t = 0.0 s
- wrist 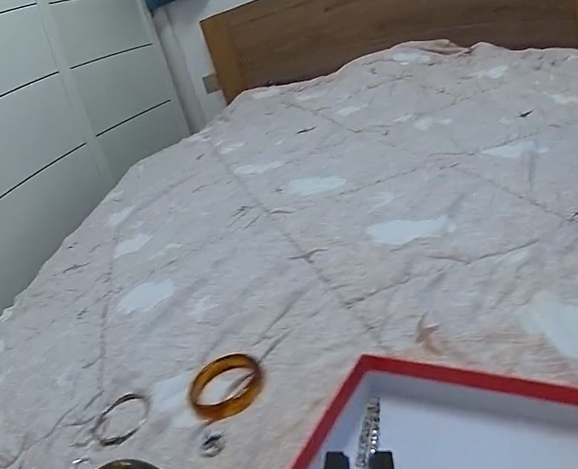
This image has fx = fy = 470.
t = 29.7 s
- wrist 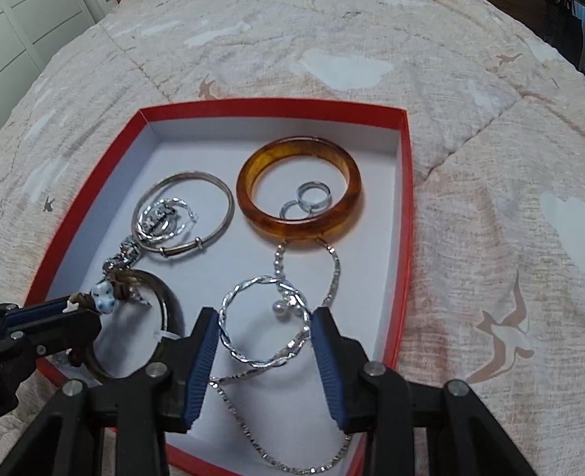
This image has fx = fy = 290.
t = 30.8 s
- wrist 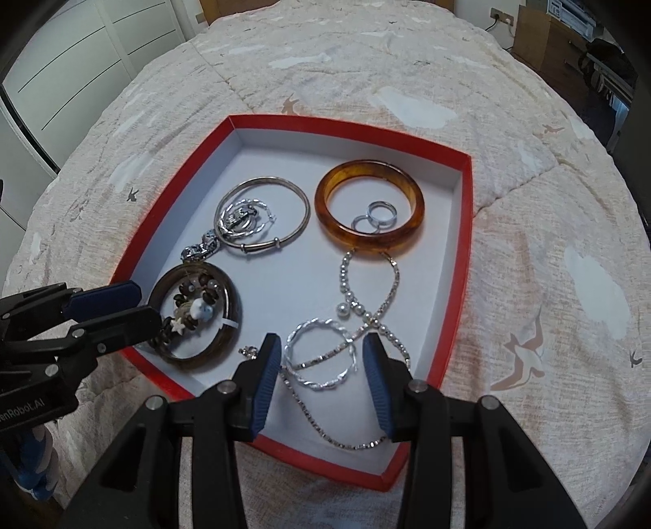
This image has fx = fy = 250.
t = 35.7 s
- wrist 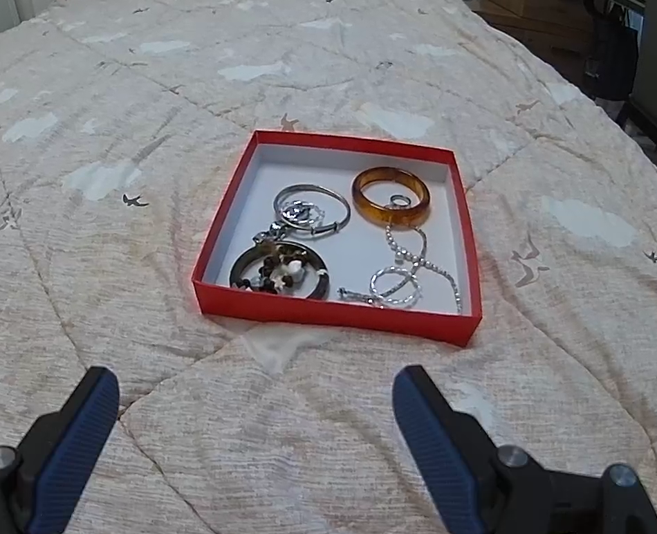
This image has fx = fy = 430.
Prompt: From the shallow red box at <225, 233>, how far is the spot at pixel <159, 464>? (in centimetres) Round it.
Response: 19

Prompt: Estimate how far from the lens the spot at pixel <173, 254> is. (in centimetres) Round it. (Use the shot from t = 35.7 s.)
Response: 34

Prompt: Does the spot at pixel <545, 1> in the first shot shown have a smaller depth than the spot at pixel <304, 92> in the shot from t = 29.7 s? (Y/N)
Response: N

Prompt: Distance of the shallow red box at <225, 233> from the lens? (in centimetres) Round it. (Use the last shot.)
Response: 34

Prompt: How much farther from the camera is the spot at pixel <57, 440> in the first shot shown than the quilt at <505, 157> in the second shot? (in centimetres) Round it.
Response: 26

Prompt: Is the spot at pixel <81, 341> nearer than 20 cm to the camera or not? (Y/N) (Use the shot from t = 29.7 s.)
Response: Y

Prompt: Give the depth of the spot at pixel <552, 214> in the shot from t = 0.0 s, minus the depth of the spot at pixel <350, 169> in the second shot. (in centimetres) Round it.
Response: 35

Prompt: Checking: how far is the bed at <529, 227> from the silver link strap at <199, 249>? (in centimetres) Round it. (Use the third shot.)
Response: 25

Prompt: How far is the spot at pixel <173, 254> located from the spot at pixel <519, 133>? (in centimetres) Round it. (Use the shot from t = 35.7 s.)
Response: 45

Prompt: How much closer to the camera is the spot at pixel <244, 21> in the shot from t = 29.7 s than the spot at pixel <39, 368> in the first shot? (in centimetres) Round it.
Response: 18

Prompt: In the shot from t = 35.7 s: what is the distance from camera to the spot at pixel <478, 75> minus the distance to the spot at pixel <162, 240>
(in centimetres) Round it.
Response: 28

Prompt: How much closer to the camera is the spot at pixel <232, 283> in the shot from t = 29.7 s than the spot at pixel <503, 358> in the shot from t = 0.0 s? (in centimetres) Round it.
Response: 17

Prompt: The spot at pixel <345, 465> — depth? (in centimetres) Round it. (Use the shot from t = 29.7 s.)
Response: 10

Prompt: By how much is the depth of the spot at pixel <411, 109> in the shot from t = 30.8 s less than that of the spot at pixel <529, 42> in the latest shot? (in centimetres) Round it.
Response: 129

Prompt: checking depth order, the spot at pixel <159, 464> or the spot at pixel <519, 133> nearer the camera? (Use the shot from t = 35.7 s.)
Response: spot at pixel <159, 464>

